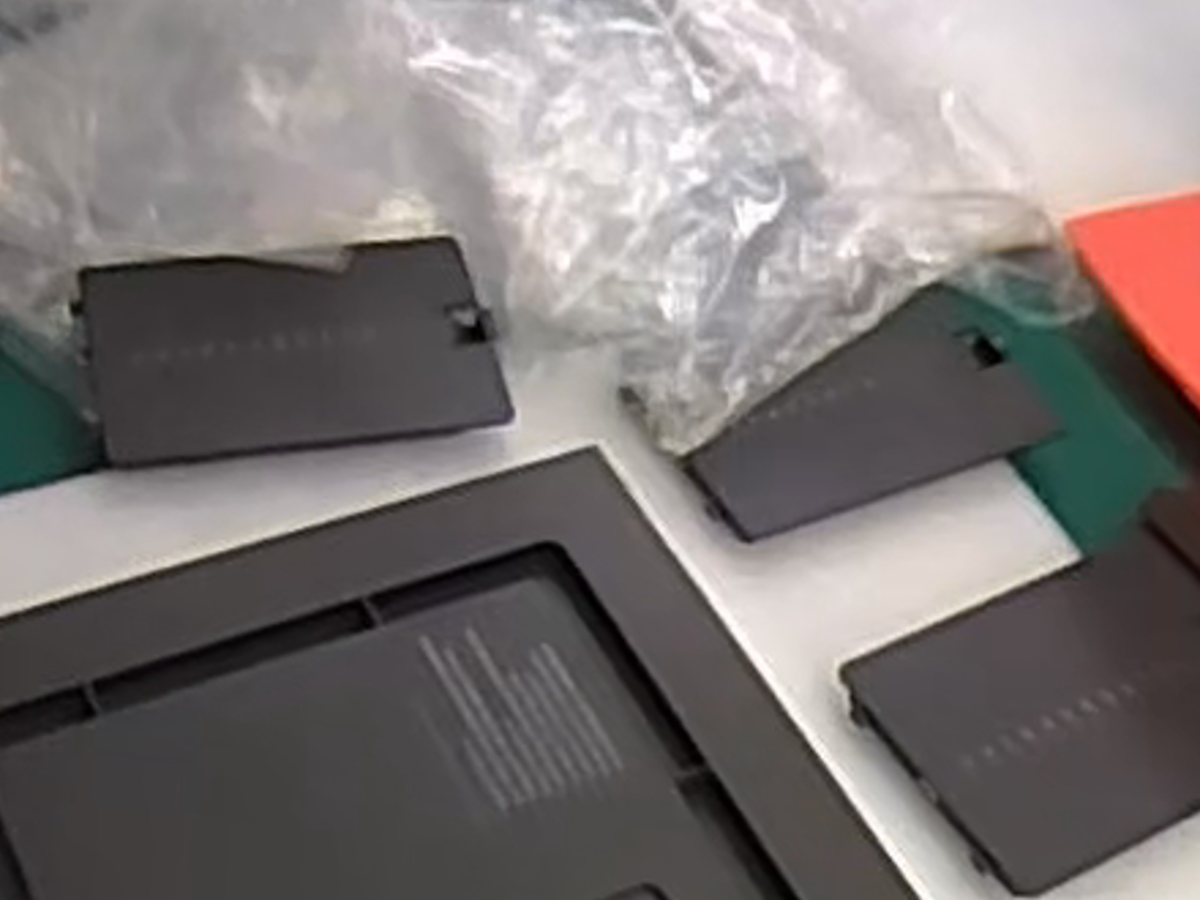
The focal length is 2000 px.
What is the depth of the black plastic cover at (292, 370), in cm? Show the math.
Edges: (80, 373), (493, 331)
Physical size ≈ 12.4 cm
Size in pixels = √((493 − 80)² + (373 − 331)²) = 415 px
Distance from the camera = focal length × physical size ÷ size in pixels = 2000 × 12.4 ÷ 415 = 59.8 cm
